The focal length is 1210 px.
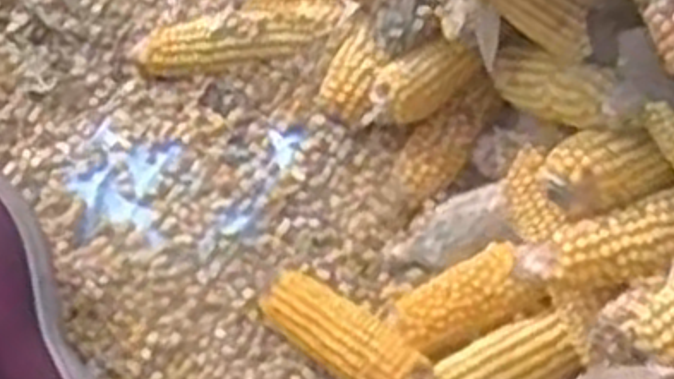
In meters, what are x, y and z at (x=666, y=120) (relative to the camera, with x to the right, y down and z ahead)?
(0.184, -0.039, 0.695)

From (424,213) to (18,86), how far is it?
0.32 metres

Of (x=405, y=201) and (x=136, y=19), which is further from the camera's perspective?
(x=136, y=19)

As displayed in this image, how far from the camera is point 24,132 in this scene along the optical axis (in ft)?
2.88

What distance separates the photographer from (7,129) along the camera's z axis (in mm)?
877

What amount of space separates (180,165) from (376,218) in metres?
0.15

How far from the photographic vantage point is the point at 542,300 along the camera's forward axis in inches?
31.68

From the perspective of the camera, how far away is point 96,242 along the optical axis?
0.84 meters

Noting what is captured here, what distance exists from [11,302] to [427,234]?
0.28 metres

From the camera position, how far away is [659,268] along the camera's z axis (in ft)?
2.35

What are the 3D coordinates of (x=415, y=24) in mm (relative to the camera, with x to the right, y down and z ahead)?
(54, -113, 833)

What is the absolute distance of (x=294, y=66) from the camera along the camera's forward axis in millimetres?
891

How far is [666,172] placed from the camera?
0.73 meters

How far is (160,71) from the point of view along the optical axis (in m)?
0.90

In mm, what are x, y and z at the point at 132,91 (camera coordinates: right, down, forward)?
(-155, -74, 910)

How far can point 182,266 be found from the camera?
2.764 ft

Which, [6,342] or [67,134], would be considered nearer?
[6,342]

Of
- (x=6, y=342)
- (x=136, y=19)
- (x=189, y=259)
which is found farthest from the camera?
(x=136, y=19)

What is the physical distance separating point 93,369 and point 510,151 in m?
0.31

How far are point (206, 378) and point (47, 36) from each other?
0.993 ft

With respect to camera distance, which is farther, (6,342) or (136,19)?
(136,19)

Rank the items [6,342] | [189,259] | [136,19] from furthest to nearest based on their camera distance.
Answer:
[136,19] > [189,259] > [6,342]

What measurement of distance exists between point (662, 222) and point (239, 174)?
300 millimetres
